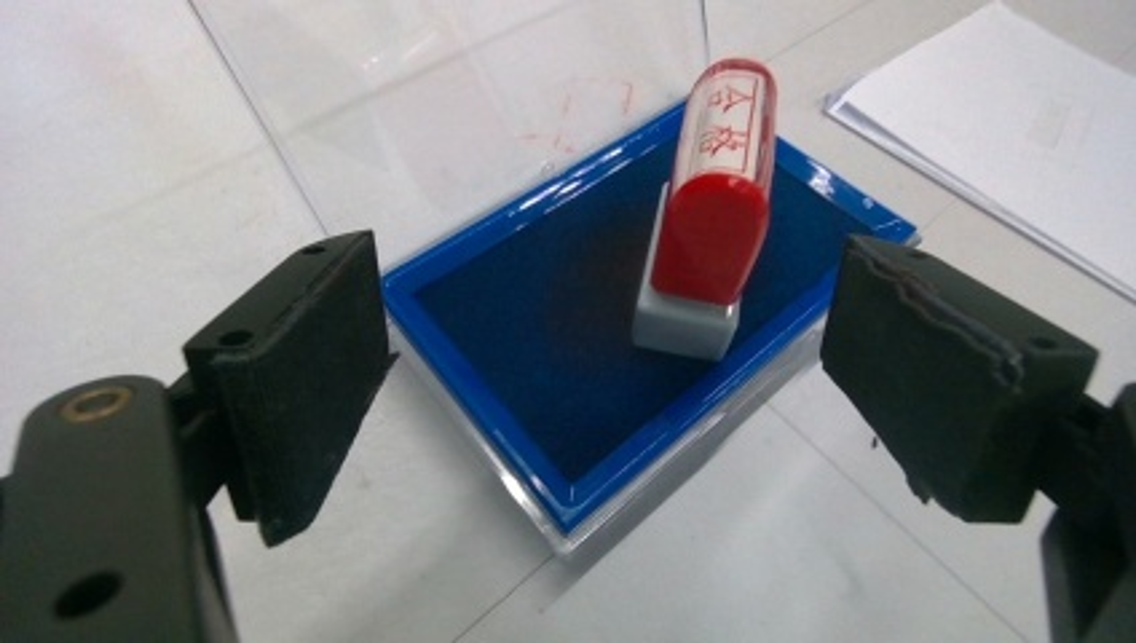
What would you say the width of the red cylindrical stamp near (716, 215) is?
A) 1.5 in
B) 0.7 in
B)

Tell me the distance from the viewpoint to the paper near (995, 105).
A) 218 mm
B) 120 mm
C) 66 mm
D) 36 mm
A)

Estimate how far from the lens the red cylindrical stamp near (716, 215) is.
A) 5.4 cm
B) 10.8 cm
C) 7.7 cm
B)

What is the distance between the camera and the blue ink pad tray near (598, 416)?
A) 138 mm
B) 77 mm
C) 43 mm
A)

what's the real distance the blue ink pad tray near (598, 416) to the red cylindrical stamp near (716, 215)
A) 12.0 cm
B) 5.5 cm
B)

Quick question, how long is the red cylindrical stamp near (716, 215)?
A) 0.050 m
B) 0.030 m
A)

